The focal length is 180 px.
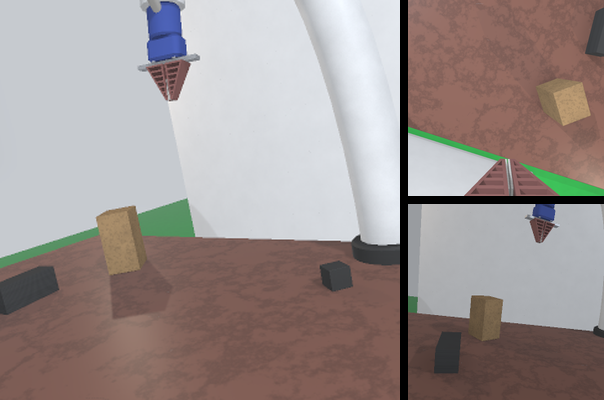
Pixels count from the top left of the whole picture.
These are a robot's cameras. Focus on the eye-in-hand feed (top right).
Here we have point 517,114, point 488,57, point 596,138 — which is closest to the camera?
point 488,57

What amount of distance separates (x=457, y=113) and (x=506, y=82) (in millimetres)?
125

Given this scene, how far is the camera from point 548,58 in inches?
14.88

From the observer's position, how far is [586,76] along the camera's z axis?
0.397 meters

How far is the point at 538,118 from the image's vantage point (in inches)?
15.72

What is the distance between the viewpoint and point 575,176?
0.439 meters

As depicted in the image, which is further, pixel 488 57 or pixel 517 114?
pixel 517 114

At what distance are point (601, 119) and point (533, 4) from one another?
0.971ft

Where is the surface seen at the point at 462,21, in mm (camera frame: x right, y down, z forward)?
(-85, -150, 341)

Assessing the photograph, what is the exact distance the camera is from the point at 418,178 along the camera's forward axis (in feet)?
2.287

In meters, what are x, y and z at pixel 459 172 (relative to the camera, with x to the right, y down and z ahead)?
(-0.224, 0.362, 0.844)

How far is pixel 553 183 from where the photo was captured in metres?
1.191

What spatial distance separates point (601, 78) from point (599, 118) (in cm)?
9.2

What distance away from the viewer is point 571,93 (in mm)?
295

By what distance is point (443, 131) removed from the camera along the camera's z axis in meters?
0.375

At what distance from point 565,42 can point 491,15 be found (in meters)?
0.163

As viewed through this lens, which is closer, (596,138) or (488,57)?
(488,57)
